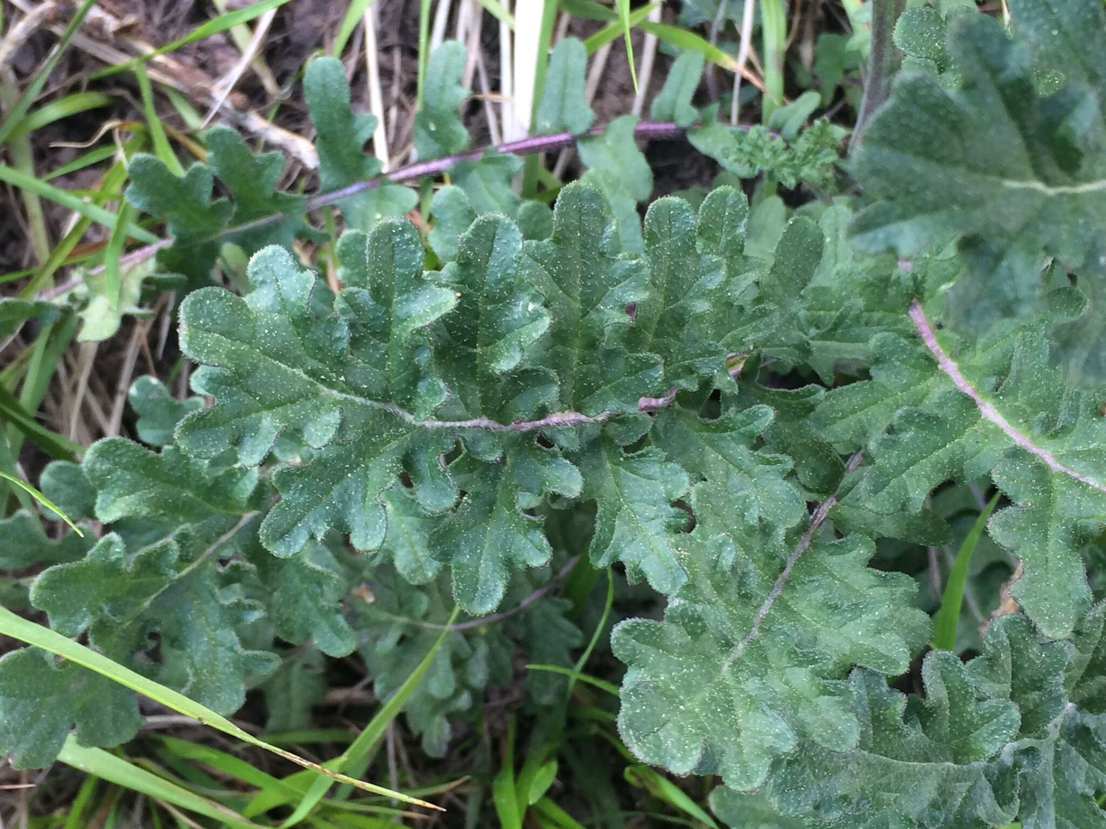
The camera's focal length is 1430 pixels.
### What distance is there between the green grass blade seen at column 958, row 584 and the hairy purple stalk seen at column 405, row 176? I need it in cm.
13.0

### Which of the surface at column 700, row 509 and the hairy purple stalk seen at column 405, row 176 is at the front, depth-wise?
surface at column 700, row 509

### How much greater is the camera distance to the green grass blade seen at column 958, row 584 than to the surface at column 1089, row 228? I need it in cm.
7.4

